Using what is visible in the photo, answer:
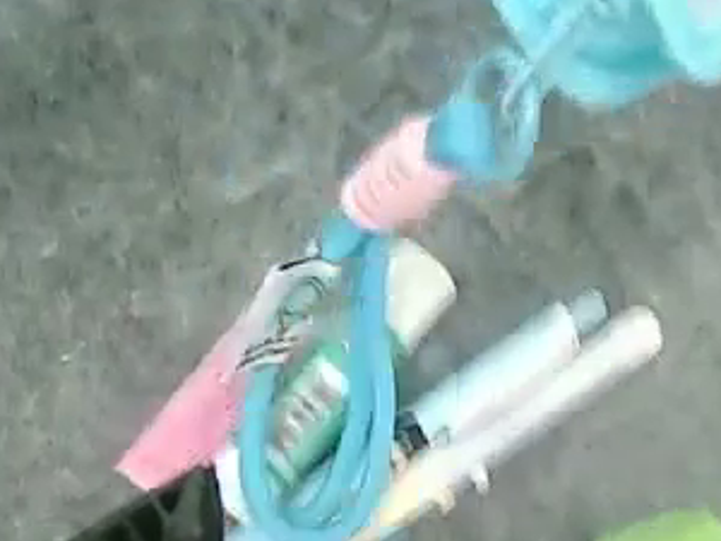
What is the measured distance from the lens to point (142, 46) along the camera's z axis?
11.01 inches

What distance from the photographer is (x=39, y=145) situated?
0.269 meters

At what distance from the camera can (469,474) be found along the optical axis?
289 mm

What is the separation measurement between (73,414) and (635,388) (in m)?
0.155

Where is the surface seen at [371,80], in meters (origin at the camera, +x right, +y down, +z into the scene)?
(0.003, -0.051, 0.297)

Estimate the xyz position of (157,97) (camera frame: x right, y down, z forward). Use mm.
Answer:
(-52, -44, 279)

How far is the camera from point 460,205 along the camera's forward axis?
0.300 metres

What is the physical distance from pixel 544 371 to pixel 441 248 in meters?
0.044

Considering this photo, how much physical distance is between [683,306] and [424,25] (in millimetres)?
109

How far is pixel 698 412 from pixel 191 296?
14.9cm

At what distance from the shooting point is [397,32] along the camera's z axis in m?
0.301

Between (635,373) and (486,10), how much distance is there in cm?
11.0

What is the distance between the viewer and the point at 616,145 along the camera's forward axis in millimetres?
316

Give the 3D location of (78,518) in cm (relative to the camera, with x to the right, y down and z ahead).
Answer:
(-6.9, 6.1, 26.0)

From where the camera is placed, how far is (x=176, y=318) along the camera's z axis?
0.897 feet

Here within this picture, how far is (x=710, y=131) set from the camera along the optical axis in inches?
12.85

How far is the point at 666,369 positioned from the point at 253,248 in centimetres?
12.4

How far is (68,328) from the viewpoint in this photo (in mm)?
265
